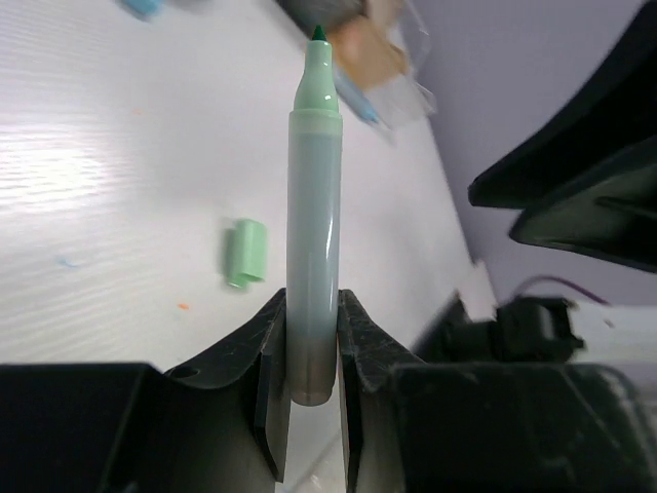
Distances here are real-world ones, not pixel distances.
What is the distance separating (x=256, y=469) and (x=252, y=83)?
315 millimetres

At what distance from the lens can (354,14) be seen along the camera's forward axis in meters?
0.391

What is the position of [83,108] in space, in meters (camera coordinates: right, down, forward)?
(-0.128, -0.074, 0.205)

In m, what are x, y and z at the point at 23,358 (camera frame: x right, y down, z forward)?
(-0.126, 0.044, 0.162)

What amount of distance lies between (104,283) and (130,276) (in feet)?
0.047

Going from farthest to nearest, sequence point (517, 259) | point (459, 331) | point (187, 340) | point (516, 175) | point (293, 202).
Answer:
point (517, 259), point (459, 331), point (187, 340), point (516, 175), point (293, 202)

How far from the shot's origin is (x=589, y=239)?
0.546ft

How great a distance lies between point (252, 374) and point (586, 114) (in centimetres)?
17.3

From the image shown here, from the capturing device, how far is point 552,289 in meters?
0.725

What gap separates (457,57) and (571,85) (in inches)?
7.60

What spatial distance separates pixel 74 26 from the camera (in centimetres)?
21.1

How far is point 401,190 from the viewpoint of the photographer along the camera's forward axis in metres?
0.529

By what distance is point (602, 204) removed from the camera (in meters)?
0.157

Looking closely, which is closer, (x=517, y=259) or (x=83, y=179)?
(x=83, y=179)

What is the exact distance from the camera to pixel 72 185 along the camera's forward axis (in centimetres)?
19.3

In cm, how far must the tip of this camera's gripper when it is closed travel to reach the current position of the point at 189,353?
11.3

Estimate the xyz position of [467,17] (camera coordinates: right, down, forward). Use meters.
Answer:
(0.235, -0.404, 0.685)

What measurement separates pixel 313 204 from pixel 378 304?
321 mm

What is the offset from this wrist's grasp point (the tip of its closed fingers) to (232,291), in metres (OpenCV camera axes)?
(-0.058, 0.009, 0.111)

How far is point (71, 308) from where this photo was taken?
0.593ft

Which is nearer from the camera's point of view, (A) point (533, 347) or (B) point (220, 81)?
(B) point (220, 81)

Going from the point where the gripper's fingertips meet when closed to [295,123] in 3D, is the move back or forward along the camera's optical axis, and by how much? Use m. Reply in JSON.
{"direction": "back", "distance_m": 0.048}

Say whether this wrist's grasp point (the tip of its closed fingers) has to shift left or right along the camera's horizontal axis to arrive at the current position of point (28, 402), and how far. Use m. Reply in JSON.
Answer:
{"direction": "left", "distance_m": 0.019}

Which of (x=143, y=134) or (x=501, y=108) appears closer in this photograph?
(x=143, y=134)

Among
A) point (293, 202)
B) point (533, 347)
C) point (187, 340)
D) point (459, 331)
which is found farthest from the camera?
point (459, 331)

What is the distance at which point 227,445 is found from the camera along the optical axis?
0.051 m

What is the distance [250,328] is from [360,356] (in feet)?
0.107
